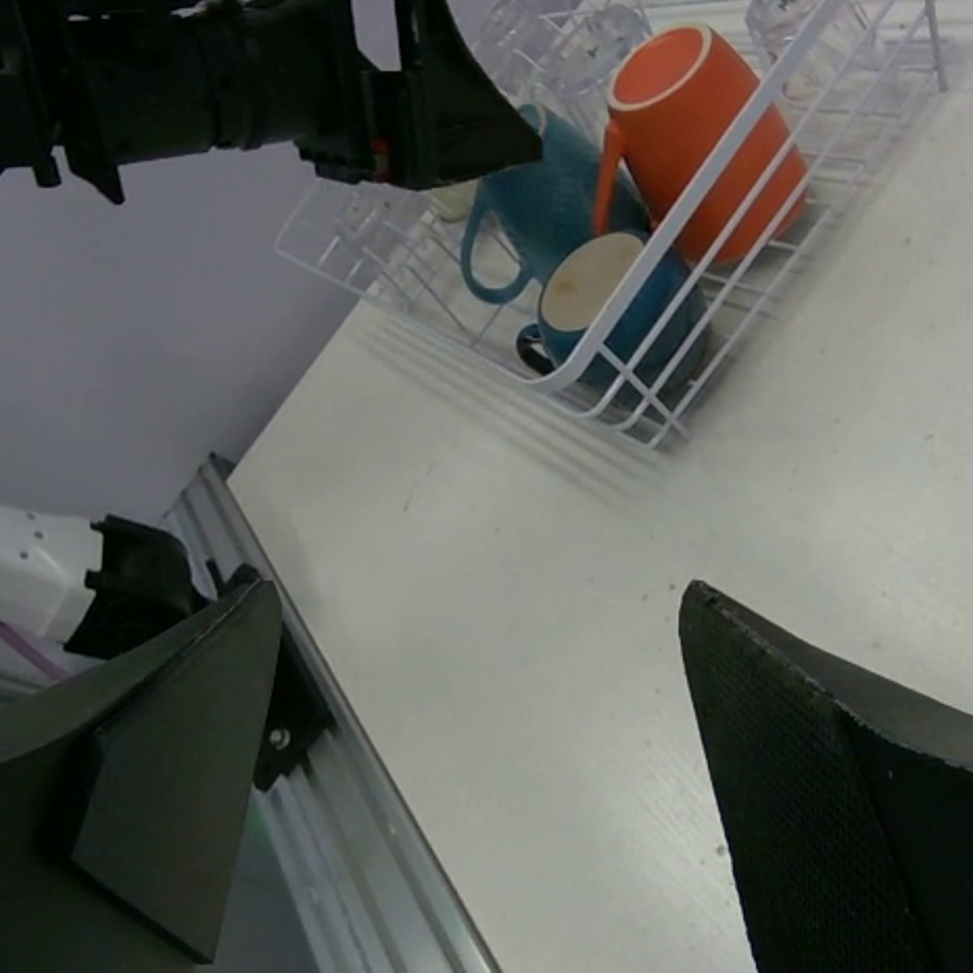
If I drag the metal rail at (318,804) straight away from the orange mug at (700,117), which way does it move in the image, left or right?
Left
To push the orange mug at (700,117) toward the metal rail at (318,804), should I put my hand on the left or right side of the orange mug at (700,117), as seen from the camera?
Right
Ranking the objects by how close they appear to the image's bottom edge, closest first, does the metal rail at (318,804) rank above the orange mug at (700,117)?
Yes
